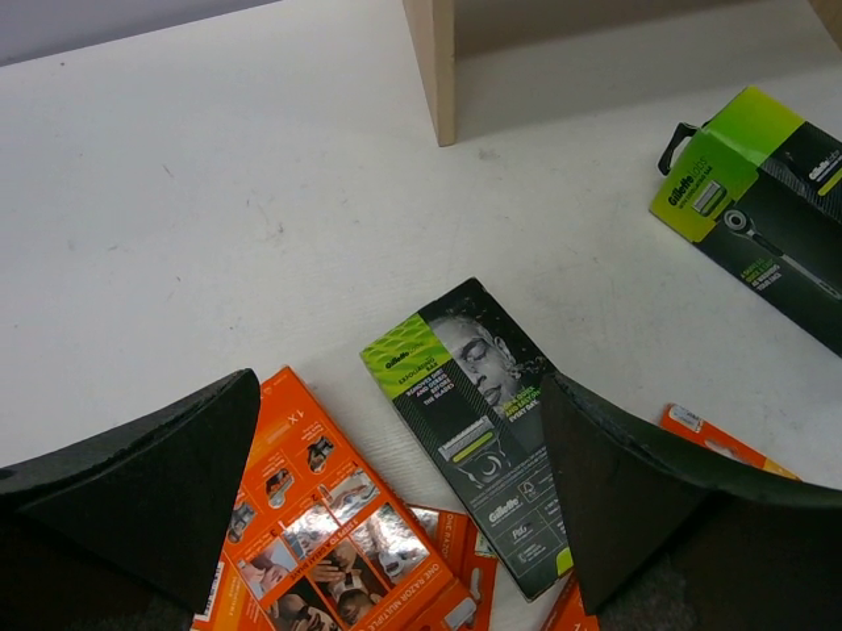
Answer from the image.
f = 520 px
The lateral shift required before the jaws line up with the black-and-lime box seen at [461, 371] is 31 mm right.
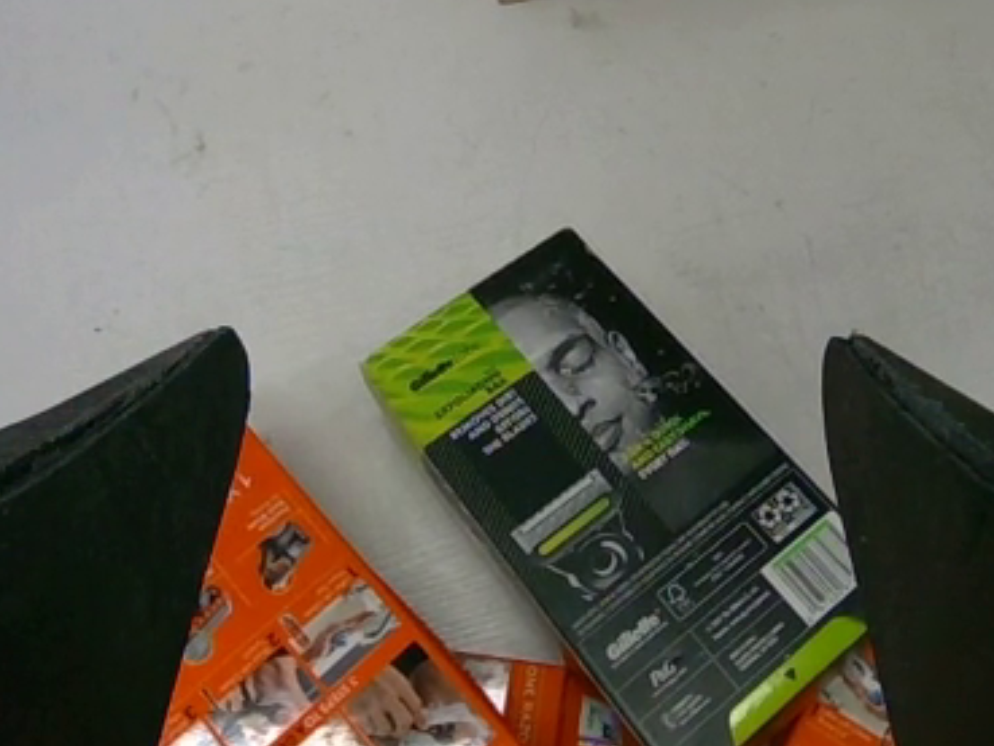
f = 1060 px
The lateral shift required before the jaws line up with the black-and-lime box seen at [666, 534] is 34 mm right.
